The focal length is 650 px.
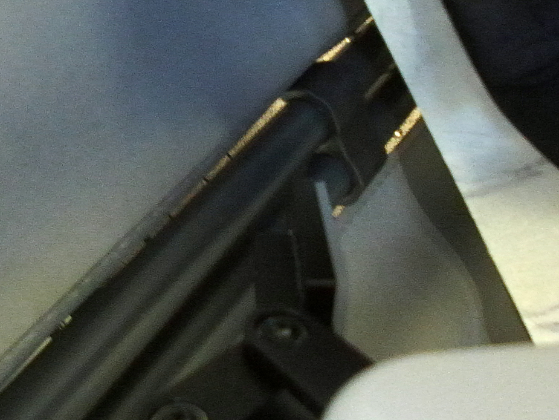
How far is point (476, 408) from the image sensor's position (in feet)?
0.237

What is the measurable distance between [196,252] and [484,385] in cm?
12.0

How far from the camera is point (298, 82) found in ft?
0.732

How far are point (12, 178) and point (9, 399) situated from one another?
52mm

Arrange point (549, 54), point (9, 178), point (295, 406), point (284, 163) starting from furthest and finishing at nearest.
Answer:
point (284, 163) → point (549, 54) → point (9, 178) → point (295, 406)

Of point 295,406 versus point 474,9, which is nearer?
point 295,406

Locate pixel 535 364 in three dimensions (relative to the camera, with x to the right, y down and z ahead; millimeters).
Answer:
(29, 18, 78)

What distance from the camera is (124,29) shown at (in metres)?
0.179

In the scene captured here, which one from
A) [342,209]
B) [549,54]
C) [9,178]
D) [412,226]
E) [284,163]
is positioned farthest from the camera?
[412,226]

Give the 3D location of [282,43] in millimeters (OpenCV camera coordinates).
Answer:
(1, -55, 217)

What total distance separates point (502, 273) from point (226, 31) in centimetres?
14.1

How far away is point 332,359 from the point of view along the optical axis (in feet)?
0.317

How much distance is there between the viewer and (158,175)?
0.590 ft

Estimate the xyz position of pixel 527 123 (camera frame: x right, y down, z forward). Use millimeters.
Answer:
(75, -26, 204)

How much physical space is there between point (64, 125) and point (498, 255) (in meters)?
0.168

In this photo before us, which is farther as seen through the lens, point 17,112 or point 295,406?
point 17,112

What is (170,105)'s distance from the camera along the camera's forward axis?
0.186m

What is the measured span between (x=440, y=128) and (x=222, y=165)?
0.271 ft

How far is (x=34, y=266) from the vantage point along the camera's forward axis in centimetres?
15.4

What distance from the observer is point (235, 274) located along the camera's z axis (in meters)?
0.200

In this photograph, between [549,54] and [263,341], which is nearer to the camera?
[263,341]

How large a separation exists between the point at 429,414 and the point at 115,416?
11.7 cm

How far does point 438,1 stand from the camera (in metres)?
0.205
